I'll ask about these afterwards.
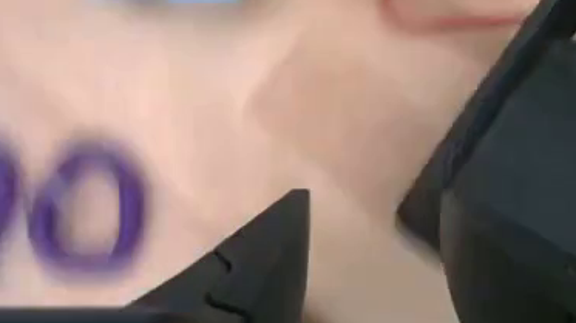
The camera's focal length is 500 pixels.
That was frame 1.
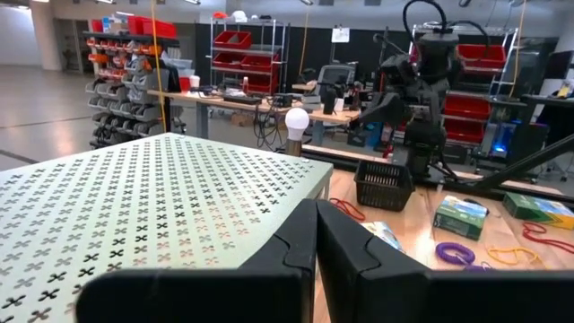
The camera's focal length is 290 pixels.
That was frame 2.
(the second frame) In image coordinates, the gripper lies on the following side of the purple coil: left.
